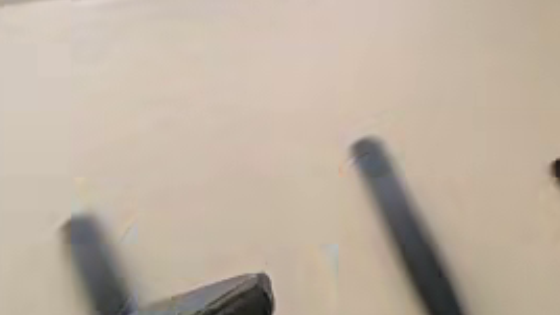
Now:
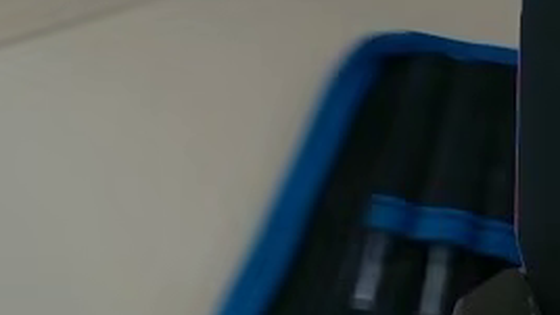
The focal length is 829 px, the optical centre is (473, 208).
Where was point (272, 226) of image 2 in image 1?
out of view
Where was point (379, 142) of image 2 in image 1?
out of view
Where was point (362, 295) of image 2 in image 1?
out of view
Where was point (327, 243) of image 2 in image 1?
out of view
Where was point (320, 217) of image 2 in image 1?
out of view
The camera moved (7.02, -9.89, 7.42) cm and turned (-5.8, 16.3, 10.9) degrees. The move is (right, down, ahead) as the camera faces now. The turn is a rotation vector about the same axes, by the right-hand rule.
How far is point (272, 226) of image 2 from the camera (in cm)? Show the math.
Match in image 1: out of view, so can't triangulate
Estimated depth: about 21.4 cm
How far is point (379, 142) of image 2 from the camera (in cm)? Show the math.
Match in image 1: out of view, so can't triangulate
Estimated depth: about 23.5 cm
